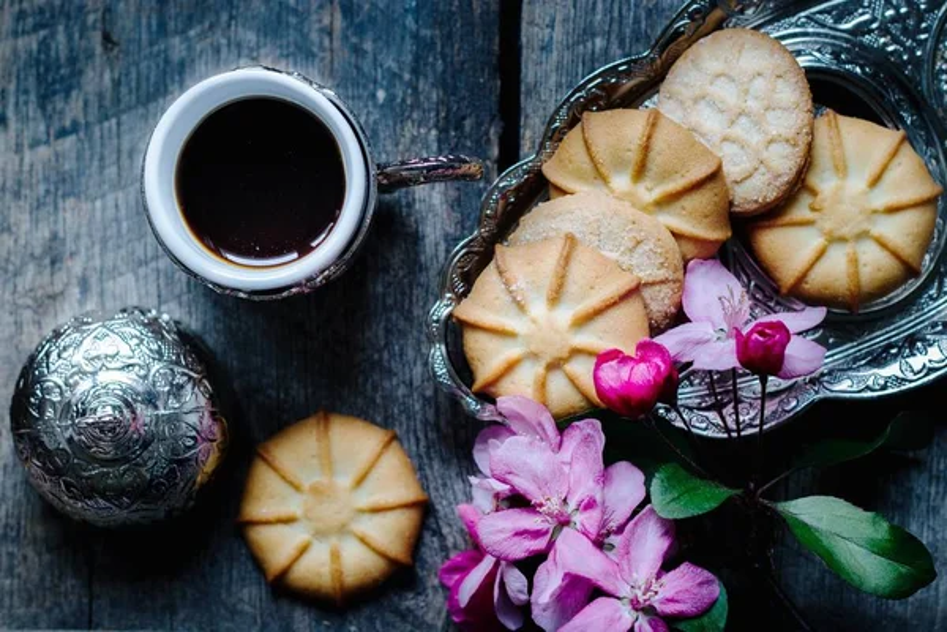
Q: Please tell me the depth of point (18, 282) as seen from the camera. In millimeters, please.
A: Estimated at 566 millimeters.
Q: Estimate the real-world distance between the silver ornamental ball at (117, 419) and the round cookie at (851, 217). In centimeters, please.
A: Around 20.9 centimeters, point to point.
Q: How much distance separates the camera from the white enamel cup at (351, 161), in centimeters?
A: 51.4 centimeters from the camera.
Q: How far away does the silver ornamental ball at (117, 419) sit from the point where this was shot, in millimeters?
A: It's roughly 519 millimeters from the lens.
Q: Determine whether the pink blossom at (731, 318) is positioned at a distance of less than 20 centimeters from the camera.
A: nope
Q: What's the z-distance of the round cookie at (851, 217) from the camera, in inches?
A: The round cookie at (851, 217) sits about 20.9 inches away.
